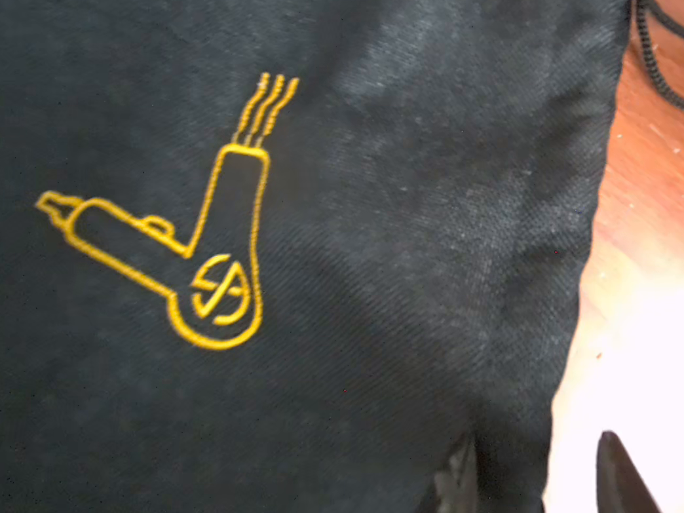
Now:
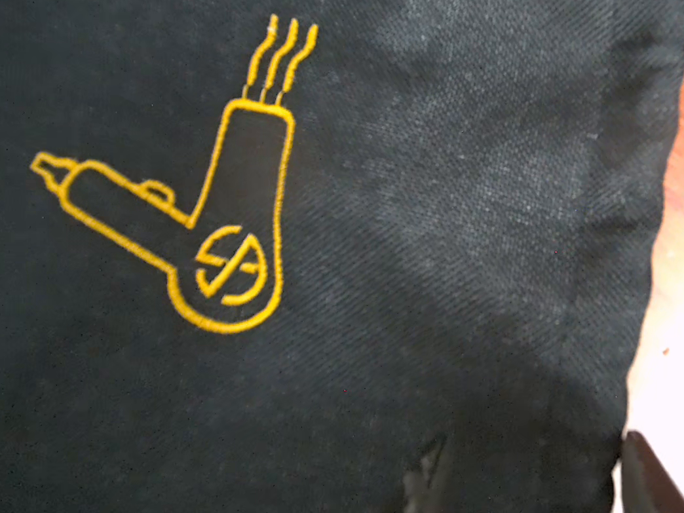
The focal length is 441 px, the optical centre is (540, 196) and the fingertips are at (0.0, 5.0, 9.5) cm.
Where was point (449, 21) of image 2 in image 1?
[404, 73]
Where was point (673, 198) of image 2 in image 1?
[603, 231]
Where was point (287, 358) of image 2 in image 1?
[270, 370]
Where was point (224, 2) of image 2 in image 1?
[225, 63]
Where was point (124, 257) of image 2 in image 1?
[128, 284]
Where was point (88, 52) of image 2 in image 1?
[96, 103]
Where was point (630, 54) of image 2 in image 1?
[562, 106]
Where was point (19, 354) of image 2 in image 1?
[25, 373]
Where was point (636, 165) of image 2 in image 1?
[565, 198]
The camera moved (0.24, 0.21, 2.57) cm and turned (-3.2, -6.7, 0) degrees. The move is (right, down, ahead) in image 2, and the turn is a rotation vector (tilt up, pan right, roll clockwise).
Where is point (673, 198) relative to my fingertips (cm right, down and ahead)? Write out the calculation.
Match in image 1: (603, 231)
Lens distortion: small
With the camera's turn undone = (603, 231) rotated by (3.2, 6.7, 0) degrees = (657, 207)
Disparity in x = 657 − 673 = -16 px
Pixels from centre = 657 − 540 = 117 px
Depth = (focal length × move right − pixels from centre × move ahead) / disparity = (441 × 0.24 − 117 × 2.57) / (-16) = (105.84 − 300.69) / (-16) = -194.85 / (-16) = 12.2 cm
Right of the camera = (x − centre x) × depth / focal length = (673 − 540) × 12.2 / 441 = 3.7 cm
Down from the camera = (y − centre y) × depth / focal length = (198 − 196) × 12.2 / 441 = 0.1 cm
Offset = (right, down, depth) − fingertips = (3.7, 0.1, 12.2) − (0.0, 5.0, 9.5) = (3.7, -4.9, 2.7) cm
Between the fingers? no
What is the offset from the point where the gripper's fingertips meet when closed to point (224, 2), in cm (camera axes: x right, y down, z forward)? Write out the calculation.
Match in image 1: (225, 63)
Lens distortion: small
With the camera's turn undone = (225, 63) rotated by (3.2, 6.7, 0) degrees = (293, 46)
Disparity in x = 293 − 224 = 69 px
Pixels from centre = 293 − 540 = -247 px
Depth = (focal length × move right − pixels from centre × move ahead) / disparity = (441 × 0.24 − (-247) × 2.57) / 69 = (105.84 − (-634.79)) / 69 = 740.63 / 69 = 10.7 cm
Right of the camera ≈ -7.7 cm
Down from the camera ≈ -4.4 cm
Offset = (right, down, depth) − fingertips = (-7.7, -4.4, 10.7) − (0.0, 5.0, 9.5) = (-7.7, -9.4, 1.2) cm
Between the fingers? no
